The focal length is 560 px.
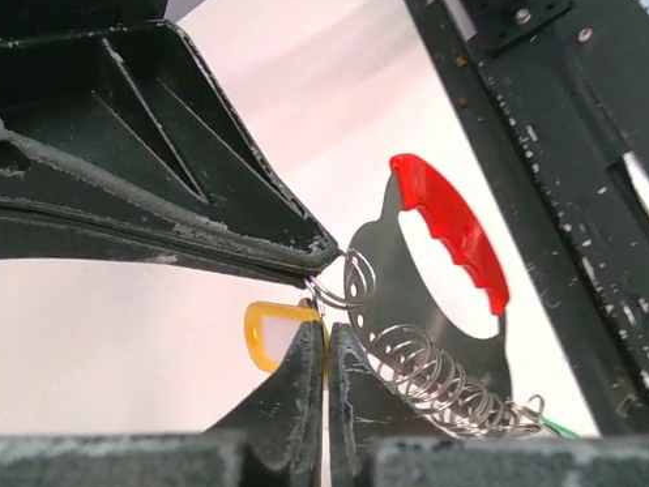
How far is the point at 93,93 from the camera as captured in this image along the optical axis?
15.0cm

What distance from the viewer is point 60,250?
0.456ft

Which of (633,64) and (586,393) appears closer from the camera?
(586,393)

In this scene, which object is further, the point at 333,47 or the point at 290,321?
the point at 333,47

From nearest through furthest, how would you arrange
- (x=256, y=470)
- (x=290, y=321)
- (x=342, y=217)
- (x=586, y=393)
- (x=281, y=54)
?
1. (x=256, y=470)
2. (x=290, y=321)
3. (x=586, y=393)
4. (x=342, y=217)
5. (x=281, y=54)

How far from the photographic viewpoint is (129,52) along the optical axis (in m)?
0.152

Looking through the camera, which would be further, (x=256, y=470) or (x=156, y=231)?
(x=156, y=231)

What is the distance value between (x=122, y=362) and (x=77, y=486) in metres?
0.574

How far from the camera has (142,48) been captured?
15.5 cm

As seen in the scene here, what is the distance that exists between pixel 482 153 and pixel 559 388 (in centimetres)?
19.1

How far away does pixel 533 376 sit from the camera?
0.356 m

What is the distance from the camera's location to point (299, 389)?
96 millimetres

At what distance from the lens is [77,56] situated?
0.462ft

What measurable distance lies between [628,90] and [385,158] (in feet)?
0.620

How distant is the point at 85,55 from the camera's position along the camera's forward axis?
14.2cm

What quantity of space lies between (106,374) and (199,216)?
49.1cm

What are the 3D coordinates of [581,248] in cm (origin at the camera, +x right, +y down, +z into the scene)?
(17.0, 0.4, 36.8)

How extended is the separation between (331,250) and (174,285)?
17.36 inches

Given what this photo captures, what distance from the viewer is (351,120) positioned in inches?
20.58

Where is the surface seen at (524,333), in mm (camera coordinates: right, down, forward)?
(134, 60, 370)

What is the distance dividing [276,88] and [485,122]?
23.8 cm

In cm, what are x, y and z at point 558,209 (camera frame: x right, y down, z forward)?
(16.2, -2.3, 38.5)

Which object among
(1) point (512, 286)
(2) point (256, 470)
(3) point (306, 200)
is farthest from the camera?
(3) point (306, 200)
